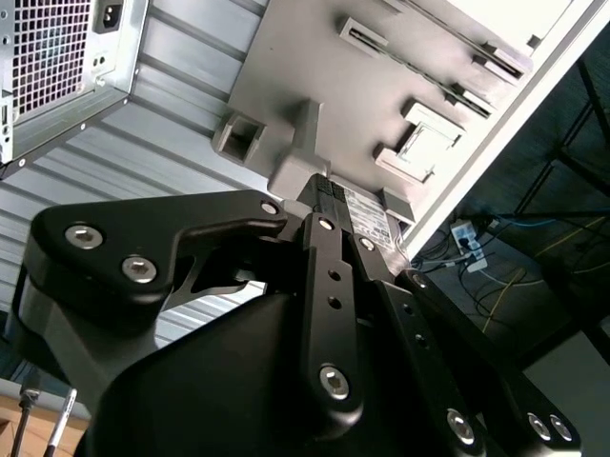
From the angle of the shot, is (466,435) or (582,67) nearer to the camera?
(466,435)

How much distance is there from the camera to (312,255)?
98 mm

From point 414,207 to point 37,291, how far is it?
1.190 ft

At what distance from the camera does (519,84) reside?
0.30 meters

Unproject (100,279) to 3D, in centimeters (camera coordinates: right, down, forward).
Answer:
(-3.5, 0.9, 6.5)

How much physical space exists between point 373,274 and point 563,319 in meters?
1.86

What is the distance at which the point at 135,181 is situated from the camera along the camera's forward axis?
396 millimetres

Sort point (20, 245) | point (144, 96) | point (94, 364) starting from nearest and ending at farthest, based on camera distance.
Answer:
point (94, 364), point (144, 96), point (20, 245)

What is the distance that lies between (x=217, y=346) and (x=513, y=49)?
333 millimetres

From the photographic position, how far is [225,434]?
0.181ft

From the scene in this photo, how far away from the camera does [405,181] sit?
1.231 feet

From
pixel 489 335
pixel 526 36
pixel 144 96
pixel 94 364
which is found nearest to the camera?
pixel 94 364

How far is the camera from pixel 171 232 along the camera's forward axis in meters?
0.08

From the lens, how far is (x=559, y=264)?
1.42 m

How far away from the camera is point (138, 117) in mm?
358

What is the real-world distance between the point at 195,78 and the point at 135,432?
33.6 centimetres

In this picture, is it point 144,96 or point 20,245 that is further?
point 20,245

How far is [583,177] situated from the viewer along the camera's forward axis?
1079 mm

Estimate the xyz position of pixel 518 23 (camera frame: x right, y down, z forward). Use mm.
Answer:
(174, -164, 301)

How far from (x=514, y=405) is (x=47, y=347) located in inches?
4.03

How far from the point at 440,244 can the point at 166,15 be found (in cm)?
127.2

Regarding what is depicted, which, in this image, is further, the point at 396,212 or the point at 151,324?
the point at 396,212

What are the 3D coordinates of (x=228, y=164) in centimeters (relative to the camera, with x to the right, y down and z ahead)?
(-7.6, -6.3, 38.1)
